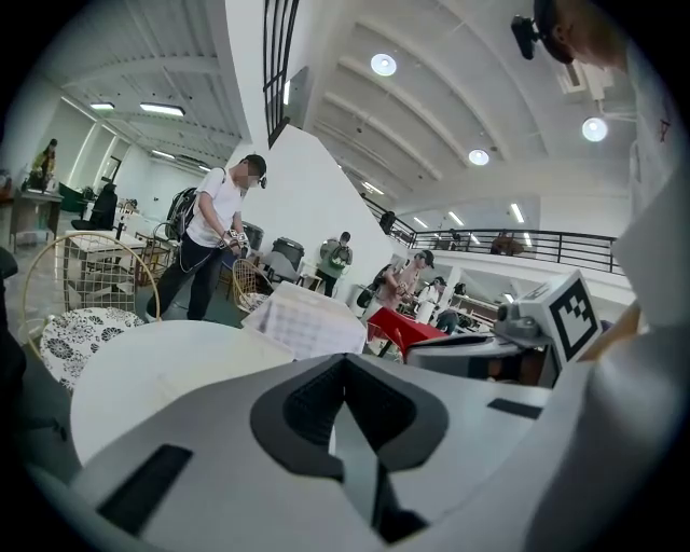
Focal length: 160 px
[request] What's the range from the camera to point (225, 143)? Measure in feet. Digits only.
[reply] 7.7
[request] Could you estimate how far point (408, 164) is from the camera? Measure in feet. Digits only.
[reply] 18.5
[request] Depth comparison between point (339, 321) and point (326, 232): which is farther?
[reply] point (326, 232)
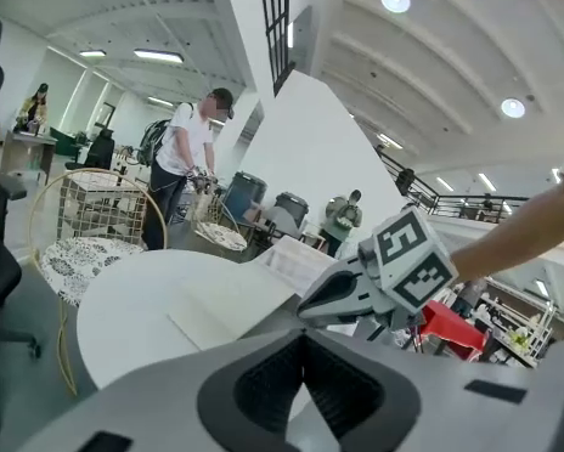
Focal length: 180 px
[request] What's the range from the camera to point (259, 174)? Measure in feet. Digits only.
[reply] 12.0
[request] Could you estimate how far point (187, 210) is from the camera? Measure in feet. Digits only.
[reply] 9.5
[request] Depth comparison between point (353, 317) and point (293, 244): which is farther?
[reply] point (293, 244)
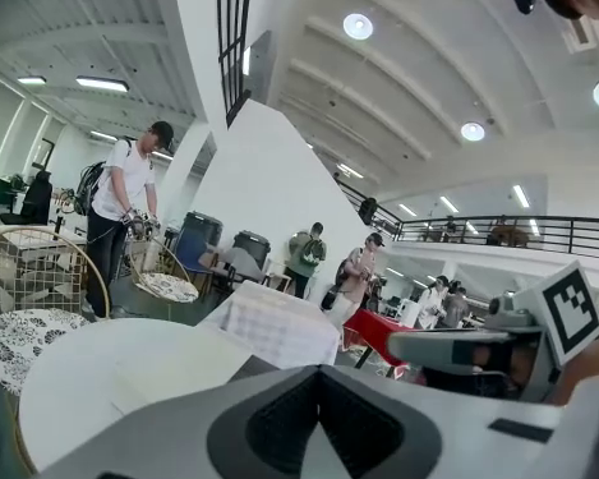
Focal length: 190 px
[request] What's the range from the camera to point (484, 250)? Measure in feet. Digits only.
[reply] 10.5
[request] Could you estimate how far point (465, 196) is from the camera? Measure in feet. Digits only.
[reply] 16.5
